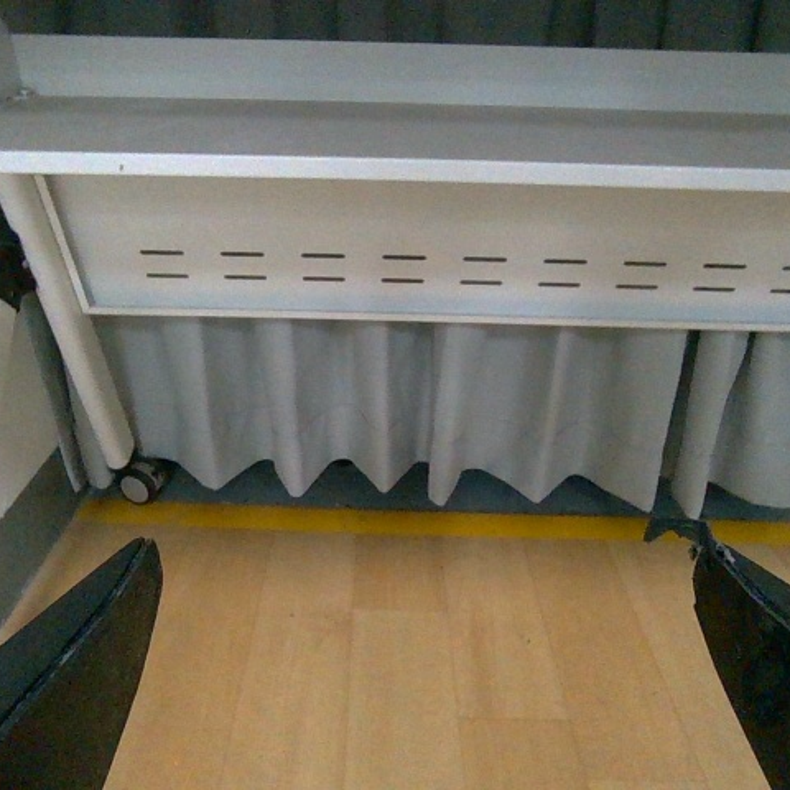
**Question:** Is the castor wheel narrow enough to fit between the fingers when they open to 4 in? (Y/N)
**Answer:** Y

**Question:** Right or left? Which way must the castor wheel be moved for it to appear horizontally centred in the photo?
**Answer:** right

